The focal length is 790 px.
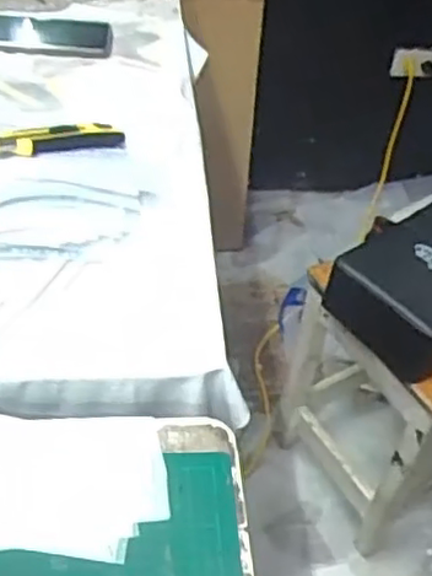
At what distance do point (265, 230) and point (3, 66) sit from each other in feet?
3.53

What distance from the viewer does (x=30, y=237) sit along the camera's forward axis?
2.453 feet

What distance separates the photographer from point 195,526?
1.891 ft

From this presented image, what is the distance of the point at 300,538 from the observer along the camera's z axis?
1400 mm

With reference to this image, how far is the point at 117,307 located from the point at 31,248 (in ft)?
0.33

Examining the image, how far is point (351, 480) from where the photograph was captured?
53.91 inches

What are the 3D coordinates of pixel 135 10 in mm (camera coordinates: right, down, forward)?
(-111, -383, 1120)

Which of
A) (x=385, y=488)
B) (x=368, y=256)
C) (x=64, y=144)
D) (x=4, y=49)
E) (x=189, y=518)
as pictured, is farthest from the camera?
(x=385, y=488)

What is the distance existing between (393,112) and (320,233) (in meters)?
0.35

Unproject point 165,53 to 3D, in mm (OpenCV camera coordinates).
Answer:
(-66, -305, 1053)

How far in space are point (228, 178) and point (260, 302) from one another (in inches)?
11.99

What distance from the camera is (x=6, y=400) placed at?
68.5cm

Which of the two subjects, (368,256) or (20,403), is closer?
(20,403)

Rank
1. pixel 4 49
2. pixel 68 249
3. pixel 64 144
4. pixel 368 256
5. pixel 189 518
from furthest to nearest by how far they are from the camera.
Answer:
pixel 368 256 > pixel 4 49 > pixel 64 144 > pixel 68 249 > pixel 189 518

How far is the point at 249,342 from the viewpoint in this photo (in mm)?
1772

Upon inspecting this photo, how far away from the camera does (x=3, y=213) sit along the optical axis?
29.29 inches

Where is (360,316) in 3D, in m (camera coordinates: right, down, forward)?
(0.208, 0.042, 1.138)

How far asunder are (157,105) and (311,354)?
1.957 ft

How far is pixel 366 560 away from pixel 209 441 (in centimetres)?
87.7

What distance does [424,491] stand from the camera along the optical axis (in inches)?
54.24

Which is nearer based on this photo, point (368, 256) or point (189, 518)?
point (189, 518)

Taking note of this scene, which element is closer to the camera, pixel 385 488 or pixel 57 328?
pixel 57 328

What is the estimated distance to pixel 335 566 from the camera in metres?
1.37
